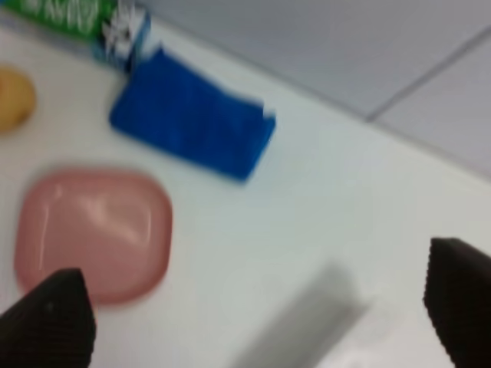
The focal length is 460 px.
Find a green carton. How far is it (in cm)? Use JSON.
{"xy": [69, 15], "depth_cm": 45.3}
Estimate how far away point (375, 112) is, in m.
0.544
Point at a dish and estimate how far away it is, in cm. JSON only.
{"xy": [92, 234], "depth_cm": 43.3}
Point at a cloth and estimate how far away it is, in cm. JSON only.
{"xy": [192, 115], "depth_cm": 45.7}
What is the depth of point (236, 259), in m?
0.473
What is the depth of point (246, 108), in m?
0.492
